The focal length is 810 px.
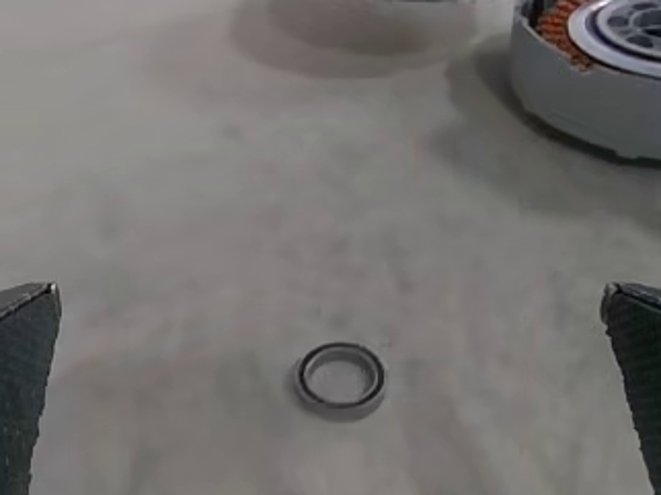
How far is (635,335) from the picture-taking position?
10.0 centimetres

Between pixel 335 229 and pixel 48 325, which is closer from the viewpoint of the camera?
pixel 48 325

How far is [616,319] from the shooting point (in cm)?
10.5

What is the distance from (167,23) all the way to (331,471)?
0.760 ft

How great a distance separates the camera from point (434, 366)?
18.9cm

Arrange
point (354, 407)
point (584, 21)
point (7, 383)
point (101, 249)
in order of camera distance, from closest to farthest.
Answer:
point (7, 383)
point (354, 407)
point (101, 249)
point (584, 21)

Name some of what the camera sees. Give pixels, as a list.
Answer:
- small ring [341,376]

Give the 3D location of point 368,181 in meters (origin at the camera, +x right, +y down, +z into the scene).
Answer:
(0.011, -0.020, 0.245)

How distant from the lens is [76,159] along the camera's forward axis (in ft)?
0.846

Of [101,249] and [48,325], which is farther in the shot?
[101,249]

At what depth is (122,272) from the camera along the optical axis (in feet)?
0.702

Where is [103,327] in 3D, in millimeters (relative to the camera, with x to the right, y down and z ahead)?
(-57, 20, 198)

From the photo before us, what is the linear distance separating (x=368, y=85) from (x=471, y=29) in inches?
2.36

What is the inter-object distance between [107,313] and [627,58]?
0.169 m

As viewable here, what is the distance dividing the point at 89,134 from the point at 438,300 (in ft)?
0.451

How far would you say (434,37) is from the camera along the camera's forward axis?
32.0 cm

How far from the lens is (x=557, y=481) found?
0.166 meters

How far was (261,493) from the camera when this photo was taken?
16.3cm
